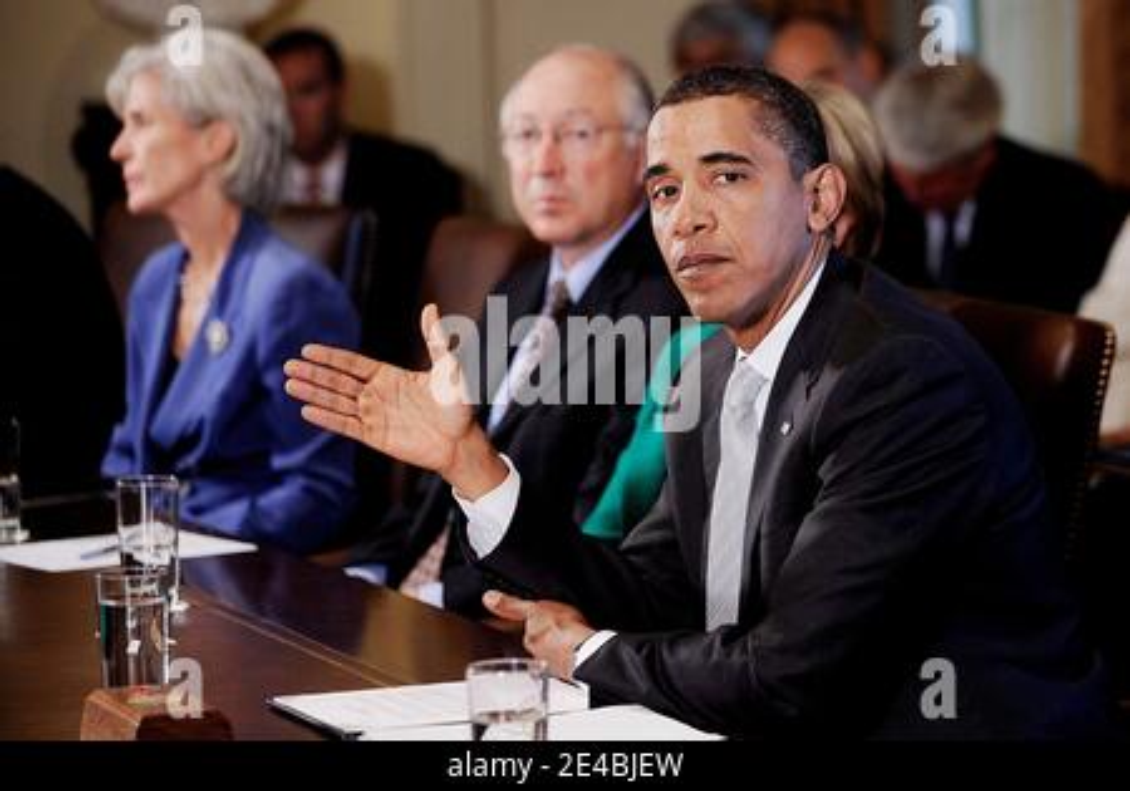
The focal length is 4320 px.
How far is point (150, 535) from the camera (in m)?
5.488
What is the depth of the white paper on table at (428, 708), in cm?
403.9
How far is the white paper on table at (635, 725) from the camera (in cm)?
398.6
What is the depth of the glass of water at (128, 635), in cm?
418.0
